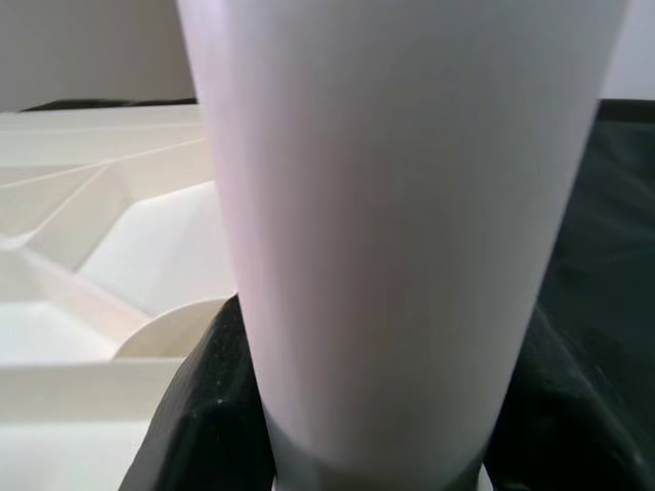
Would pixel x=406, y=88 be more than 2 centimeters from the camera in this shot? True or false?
True.
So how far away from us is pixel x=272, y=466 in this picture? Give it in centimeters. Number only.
6.5
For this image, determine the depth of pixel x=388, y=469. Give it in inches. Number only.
2.2
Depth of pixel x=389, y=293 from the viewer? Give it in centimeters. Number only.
5.1
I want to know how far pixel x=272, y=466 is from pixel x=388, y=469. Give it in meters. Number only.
0.019
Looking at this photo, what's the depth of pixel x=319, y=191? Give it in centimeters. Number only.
4.7
